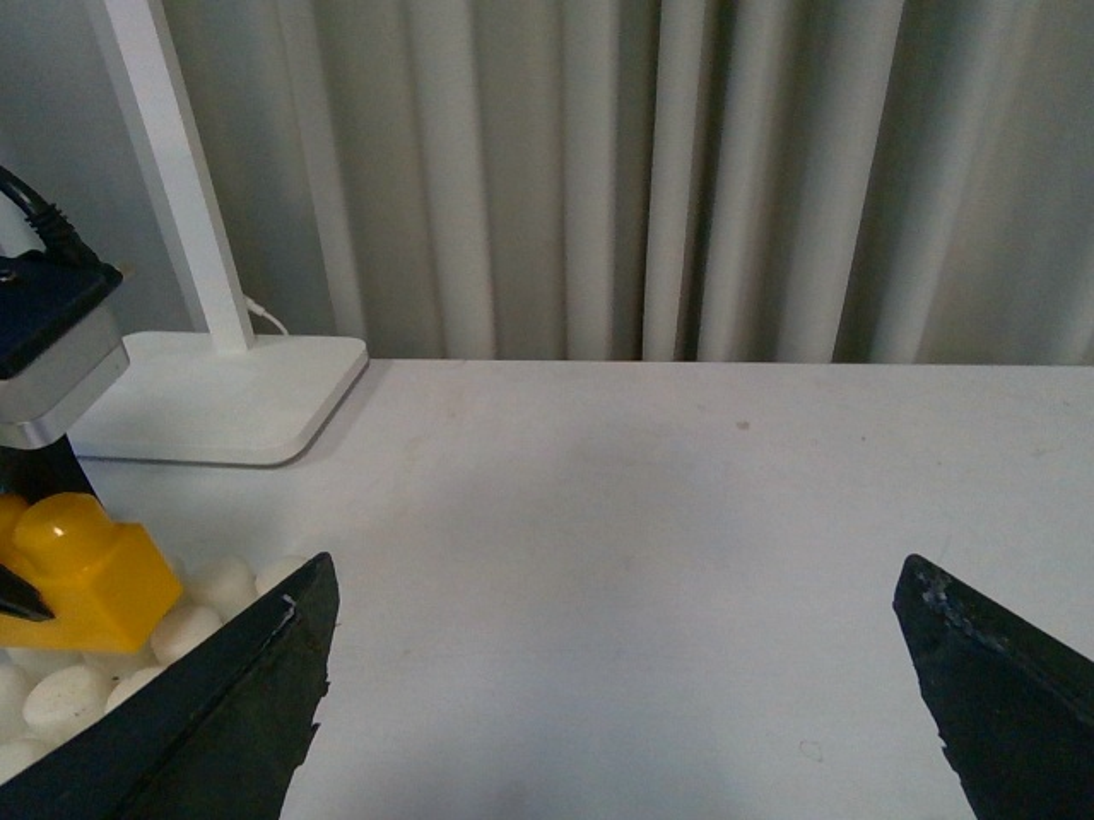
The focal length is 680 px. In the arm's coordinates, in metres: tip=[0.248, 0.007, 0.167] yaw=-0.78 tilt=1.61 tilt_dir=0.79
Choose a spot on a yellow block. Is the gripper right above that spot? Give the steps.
Yellow block: pixel (99, 573)
Going straight down, the gripper lands: below the image
Gap right in the image ≈ -0.160 m
Gap up in the image ≈ 0.096 m
Image right, in the arm's axes = (cos(yaw), sin(yaw)) = (cos(-0.78), sin(-0.78)) = (0.711, -0.703)
Image up, in the arm's axes = (-sin(yaw), cos(yaw)) = (0.703, 0.711)
Move = gap right * image right + gap up * image up = -0.160 * (0.711, -0.703) + 0.096 * (0.703, 0.711) = (-0.046, 0.181) m
Target = tip + move = (0.248, 0.007) + (-0.046, 0.181) = (0.202, 0.188) m
Length of the move = sqrt((-0.046)^2 + 0.181^2) = 0.187 m
Lined up (within 0.02 m)? 0.187 >= 0.02, so no
